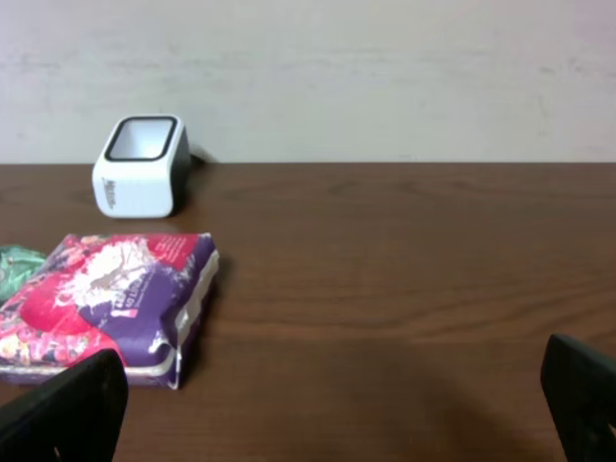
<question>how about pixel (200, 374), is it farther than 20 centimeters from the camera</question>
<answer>Yes.</answer>
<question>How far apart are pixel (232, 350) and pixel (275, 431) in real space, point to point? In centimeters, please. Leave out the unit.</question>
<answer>7.5</answer>
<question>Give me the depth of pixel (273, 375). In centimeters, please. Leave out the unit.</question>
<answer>29.4</answer>
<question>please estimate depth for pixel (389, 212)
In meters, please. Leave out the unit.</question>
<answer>0.482</answer>
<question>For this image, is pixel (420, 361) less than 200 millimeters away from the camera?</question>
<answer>No.</answer>
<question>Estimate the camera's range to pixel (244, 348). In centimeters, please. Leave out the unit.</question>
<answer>31.6</answer>
